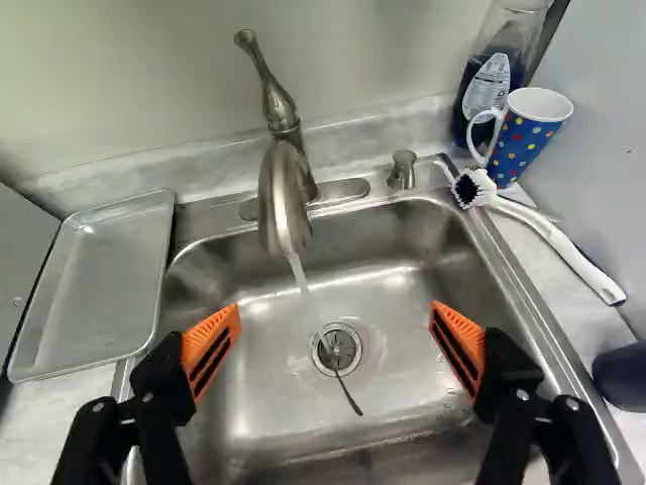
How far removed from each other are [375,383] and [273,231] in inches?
16.92

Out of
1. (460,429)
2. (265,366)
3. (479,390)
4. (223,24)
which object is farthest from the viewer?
(265,366)

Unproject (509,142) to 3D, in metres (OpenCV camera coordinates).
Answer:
(0.278, -0.171, 0.373)

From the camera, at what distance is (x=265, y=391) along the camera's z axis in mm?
504

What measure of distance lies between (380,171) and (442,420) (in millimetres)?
494

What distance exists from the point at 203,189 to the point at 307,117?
260 millimetres

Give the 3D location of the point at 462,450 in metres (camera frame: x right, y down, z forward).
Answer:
(0.195, 0.297, 0.354)

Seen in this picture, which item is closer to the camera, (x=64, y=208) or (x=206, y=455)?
(x=206, y=455)

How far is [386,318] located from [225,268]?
1.233ft

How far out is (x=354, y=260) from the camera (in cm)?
57.9

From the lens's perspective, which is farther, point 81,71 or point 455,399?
point 455,399

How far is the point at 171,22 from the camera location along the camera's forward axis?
12.14 inches

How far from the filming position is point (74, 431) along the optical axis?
0.088 meters

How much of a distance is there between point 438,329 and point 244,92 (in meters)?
0.454

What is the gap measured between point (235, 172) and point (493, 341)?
0.506 metres

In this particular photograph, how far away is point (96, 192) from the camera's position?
0.464m

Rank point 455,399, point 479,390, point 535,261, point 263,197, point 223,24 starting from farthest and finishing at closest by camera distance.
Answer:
point 455,399 → point 535,261 → point 223,24 → point 263,197 → point 479,390

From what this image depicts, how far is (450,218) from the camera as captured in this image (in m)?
0.445

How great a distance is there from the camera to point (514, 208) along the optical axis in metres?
0.399

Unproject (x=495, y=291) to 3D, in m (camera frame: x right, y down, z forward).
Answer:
(0.253, 0.062, 0.372)

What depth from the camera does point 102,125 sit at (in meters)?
0.396

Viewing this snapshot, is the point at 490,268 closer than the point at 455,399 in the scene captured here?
Yes

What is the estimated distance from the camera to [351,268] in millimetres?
590
